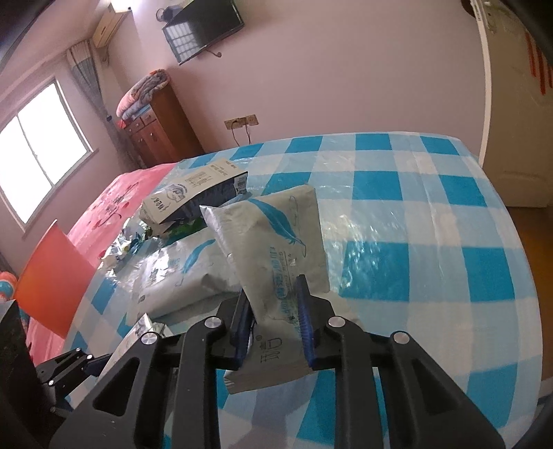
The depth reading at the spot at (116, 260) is 0.252 metres.
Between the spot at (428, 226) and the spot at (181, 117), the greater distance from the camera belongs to the spot at (181, 117).
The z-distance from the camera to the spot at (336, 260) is 0.175 metres.
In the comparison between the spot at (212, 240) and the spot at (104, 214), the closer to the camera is the spot at (212, 240).
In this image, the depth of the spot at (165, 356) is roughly 0.062 metres.
